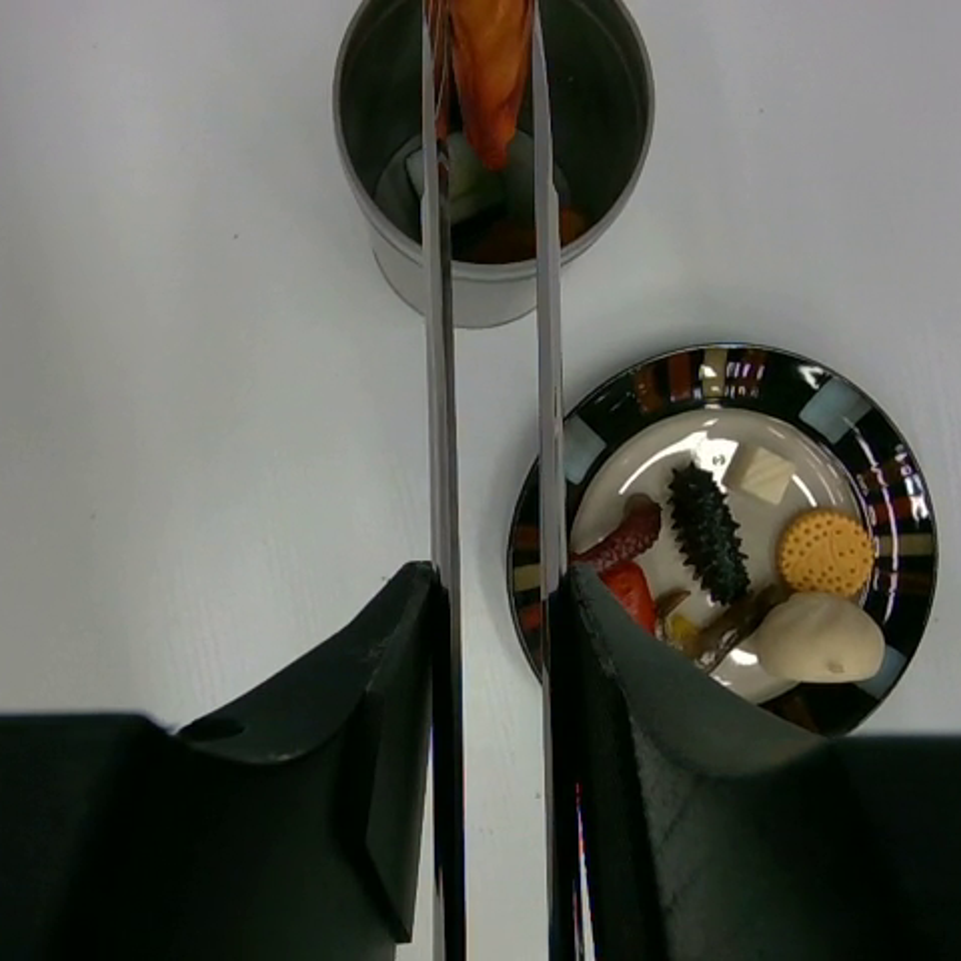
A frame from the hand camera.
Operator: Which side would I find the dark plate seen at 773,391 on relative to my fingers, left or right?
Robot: Right!
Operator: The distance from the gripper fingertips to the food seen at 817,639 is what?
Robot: It measures 268 millimeters.
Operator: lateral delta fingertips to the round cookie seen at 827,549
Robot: 171 millimeters to the right to line up with the round cookie seen at 827,549.
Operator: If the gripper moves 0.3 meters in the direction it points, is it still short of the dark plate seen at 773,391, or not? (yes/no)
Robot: No
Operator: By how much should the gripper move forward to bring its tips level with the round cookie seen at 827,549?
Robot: The round cookie seen at 827,549: 153 millimeters.
